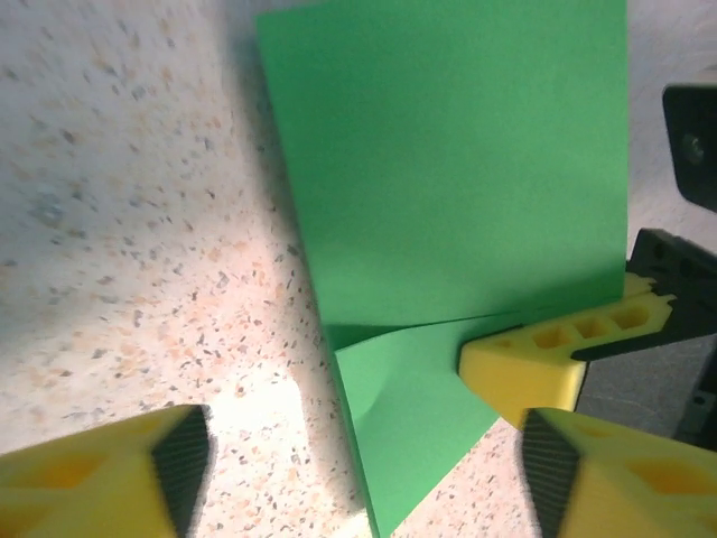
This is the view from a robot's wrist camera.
Query: whether the point at [206, 372] is farther from the viewer than the point at [540, 20]
Reply YES or NO.
Result: YES
Query: Nearer to camera: the sheet at [448, 169], or the point at [278, 250]?
Result: The sheet at [448, 169] is nearer.
Query: Does the point at [67, 387] lie beyond 30 cm of the camera? Reply YES or NO.
Result: NO
